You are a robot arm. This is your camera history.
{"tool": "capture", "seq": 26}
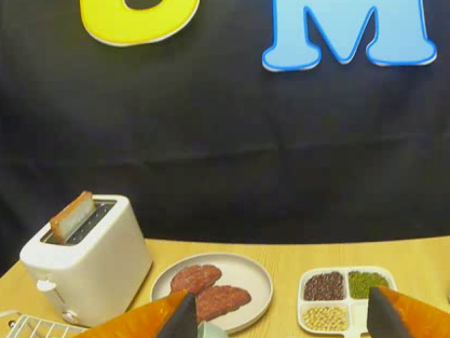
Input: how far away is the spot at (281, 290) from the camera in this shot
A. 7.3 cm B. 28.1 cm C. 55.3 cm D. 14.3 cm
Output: C
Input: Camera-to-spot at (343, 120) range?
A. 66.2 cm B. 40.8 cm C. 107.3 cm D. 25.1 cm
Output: A
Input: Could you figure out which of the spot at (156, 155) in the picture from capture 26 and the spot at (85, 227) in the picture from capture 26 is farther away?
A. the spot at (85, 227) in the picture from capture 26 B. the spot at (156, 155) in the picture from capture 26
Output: B
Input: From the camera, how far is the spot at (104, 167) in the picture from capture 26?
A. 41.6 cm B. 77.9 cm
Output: B
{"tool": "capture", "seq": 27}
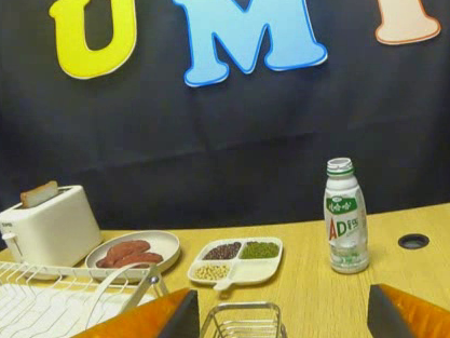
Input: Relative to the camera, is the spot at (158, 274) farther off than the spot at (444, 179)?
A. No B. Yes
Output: A
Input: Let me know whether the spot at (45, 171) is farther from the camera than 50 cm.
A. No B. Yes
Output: B
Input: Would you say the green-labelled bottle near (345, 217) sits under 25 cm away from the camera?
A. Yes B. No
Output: B
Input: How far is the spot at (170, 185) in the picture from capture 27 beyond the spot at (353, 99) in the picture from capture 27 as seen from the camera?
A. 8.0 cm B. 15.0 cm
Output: B
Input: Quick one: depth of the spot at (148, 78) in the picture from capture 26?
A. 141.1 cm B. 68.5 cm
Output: B
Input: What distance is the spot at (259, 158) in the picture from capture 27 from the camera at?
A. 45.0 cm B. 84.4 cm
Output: B
